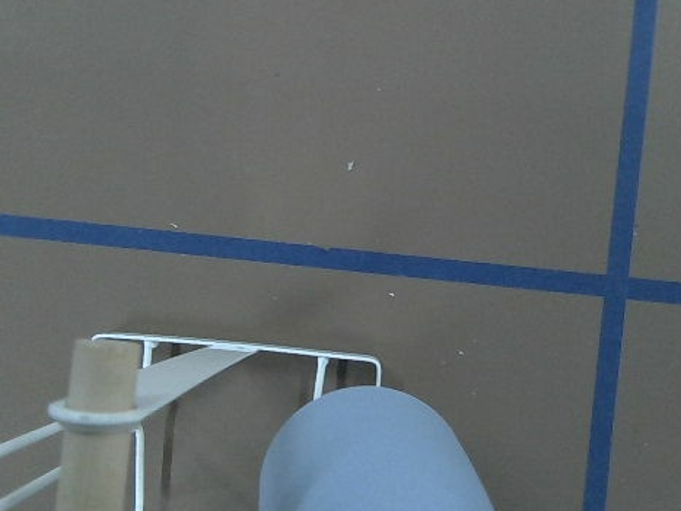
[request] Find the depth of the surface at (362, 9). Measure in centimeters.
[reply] 32.1 cm
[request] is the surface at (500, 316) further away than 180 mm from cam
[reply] yes
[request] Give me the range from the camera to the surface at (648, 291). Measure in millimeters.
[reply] 308 mm
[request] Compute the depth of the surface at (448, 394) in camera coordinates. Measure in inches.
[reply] 12.1 in
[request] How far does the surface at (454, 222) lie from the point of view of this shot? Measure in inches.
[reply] 12.3 in
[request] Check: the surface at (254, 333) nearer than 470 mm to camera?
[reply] yes
